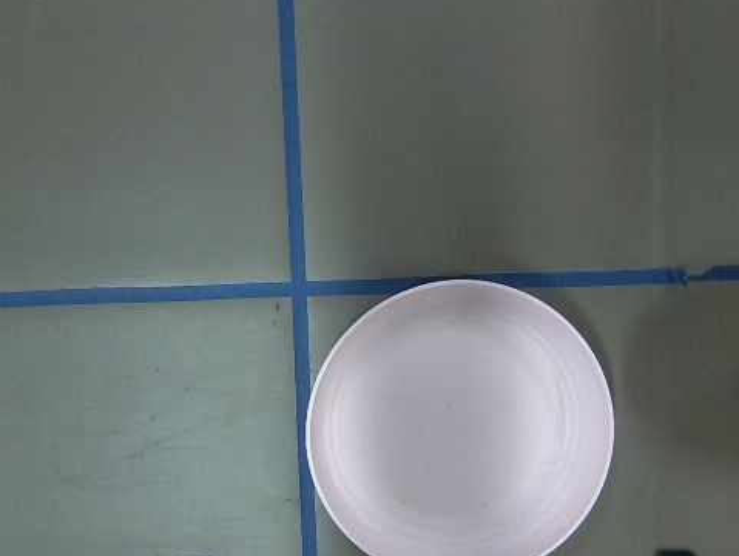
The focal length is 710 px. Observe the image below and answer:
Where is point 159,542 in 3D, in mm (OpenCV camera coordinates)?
(-144, 182, 484)

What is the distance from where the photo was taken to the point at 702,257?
0.479m

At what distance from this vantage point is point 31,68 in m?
0.465

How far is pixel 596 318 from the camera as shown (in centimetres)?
48.1

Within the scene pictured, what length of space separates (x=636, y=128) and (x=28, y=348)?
1.403ft

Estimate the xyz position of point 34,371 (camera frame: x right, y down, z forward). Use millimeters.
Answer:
(-223, 62, 476)

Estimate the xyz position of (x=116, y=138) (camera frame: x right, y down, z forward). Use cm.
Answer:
(-16.4, -9.0, 46.8)

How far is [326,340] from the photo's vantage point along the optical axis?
47.9 cm

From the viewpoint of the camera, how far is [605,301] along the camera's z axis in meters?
0.480

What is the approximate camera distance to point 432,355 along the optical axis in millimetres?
475

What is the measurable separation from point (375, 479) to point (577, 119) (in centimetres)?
27.4

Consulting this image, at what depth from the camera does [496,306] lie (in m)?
0.464

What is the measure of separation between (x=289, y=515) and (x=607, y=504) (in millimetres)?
221

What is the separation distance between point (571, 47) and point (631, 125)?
0.065m

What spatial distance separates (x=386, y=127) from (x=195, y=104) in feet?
0.408

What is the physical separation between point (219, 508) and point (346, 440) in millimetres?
100

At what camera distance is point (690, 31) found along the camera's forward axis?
47.1 cm

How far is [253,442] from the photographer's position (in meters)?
0.481
